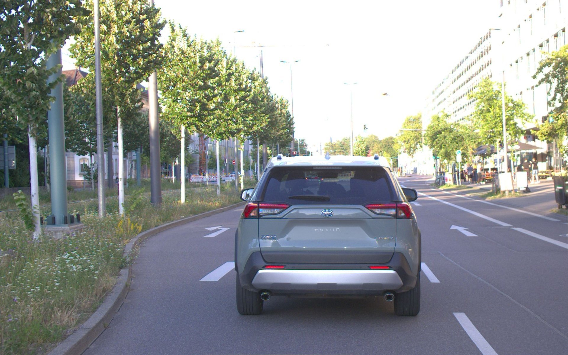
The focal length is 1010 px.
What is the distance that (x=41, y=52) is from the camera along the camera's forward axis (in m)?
17.5

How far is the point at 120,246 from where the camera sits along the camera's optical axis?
1710 centimetres

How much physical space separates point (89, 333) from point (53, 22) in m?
9.30

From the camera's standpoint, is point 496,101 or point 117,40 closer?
point 117,40

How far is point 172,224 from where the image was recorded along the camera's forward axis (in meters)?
27.8

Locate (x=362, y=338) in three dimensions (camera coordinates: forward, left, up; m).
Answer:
(9.34, -0.74, -1.51)

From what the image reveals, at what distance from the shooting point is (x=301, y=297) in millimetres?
8838

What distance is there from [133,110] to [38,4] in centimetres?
1041

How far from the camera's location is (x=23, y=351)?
786cm

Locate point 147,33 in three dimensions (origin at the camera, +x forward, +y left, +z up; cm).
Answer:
(2686, 358, 369)

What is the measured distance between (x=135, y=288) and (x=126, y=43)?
1538cm

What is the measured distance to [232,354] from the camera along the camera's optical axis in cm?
846

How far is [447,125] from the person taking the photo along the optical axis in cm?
7930

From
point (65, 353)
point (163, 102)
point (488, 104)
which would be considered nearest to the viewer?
point (65, 353)

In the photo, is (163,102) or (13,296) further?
(163,102)

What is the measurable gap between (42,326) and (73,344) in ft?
0.99

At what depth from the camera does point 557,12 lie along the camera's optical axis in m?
72.8

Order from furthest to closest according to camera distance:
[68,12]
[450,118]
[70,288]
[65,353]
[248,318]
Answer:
[450,118] > [68,12] > [70,288] > [248,318] > [65,353]

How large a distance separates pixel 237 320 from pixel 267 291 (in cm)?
101

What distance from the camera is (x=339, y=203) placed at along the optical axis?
31.4 feet

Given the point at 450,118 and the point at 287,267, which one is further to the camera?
the point at 450,118

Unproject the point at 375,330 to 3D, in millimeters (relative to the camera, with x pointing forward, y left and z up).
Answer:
(9789, -901, -1507)

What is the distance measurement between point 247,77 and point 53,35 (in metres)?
30.1
